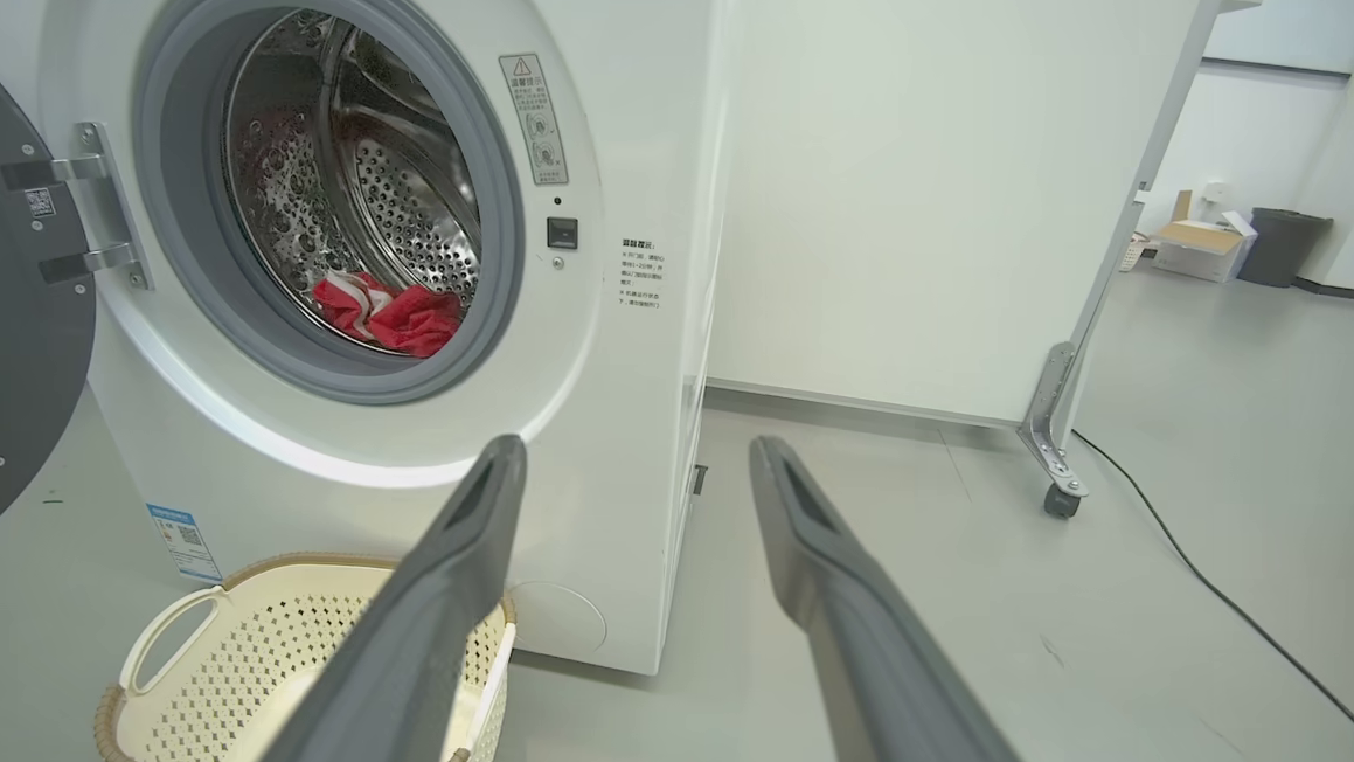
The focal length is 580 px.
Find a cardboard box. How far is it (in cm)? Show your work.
Position in the image: (1200, 247)
Edges: (1164, 225), (1243, 261)
Span in pixels = √((1243 − 1164)² + (261 − 225)²) = 87 px
Real span ≈ 31.8 cm
Distance from the camera = focal length × real span ÷ span in pixels = 580 × 31.8 ÷ 87 = 212.0 cm
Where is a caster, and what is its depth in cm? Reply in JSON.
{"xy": [1060, 504], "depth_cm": 84.0}
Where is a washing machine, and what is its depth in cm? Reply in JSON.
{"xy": [187, 159], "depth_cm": 43.7}
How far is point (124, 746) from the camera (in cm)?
36.8
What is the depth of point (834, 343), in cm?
96.0
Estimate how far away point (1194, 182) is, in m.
2.209
